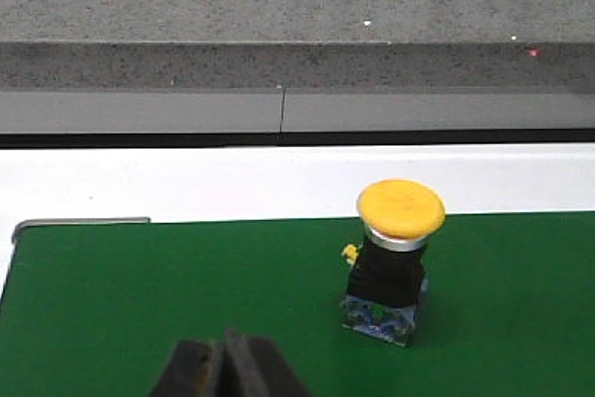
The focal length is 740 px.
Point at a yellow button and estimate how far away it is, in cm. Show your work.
Position in the image: (400, 208)
Opposite edges: (358, 209), (444, 209)
Size in pixels = 444 - 358 = 86 px
Physical size ~ 3.9 cm
Distance from the camera = focal length * physical size / size in pixels = 740 * 3.9 / 86 = 33.6 cm
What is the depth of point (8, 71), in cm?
57.6
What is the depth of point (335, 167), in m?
0.598
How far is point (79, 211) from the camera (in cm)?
55.3
